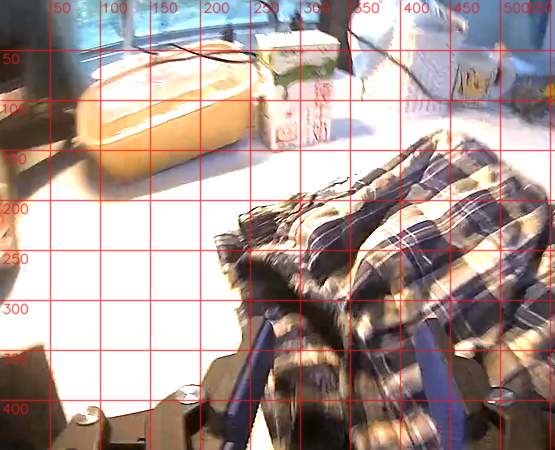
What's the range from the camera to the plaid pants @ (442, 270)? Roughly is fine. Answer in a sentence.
It's 17 cm away.
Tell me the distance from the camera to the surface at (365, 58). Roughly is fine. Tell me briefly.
39 cm, roughly.
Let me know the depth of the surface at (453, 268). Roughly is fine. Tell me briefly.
Looks like 17 cm.
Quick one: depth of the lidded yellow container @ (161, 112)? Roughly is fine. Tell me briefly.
Around 28 cm.
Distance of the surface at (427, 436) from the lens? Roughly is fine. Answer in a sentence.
Its depth is about 12 cm.
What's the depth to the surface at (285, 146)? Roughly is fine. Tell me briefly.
About 35 cm from the camera.
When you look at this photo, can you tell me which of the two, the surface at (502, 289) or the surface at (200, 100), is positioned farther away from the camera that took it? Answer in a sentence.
The surface at (200, 100) is further away.
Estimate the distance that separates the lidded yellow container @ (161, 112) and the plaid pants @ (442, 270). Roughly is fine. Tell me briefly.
Roughly 25 cm in a straight line.
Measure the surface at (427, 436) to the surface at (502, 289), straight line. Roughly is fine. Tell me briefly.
8 cm
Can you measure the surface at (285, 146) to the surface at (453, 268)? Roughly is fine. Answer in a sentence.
That's roughly 22 cm.
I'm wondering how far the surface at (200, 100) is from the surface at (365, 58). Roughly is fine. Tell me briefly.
Straight line: 22 cm.
